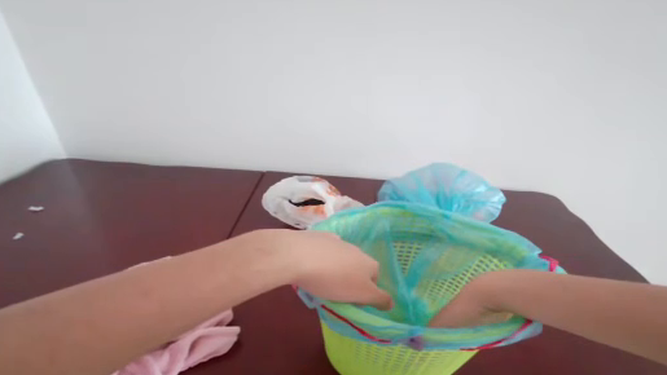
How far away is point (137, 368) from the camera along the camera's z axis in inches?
17.66

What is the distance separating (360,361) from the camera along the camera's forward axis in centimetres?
46.1

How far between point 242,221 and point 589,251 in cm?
78.7

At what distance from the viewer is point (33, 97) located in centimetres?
104.5

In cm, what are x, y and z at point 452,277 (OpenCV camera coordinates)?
(16.3, 16.5, 52.6)

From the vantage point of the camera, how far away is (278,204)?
2.568 ft

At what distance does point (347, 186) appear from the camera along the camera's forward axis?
1150 millimetres

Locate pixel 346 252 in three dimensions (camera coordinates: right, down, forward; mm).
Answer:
(12, 78, 353)

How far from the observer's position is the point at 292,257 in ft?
0.983

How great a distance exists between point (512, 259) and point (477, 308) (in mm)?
129

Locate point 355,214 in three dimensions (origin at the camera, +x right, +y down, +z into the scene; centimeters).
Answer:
(2.8, 4.5, 49.6)

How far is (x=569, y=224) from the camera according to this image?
97.0 centimetres

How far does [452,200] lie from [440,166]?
126mm

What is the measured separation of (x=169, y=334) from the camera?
0.854 ft

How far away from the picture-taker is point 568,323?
0.955 ft

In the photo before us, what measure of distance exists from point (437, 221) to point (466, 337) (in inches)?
9.11
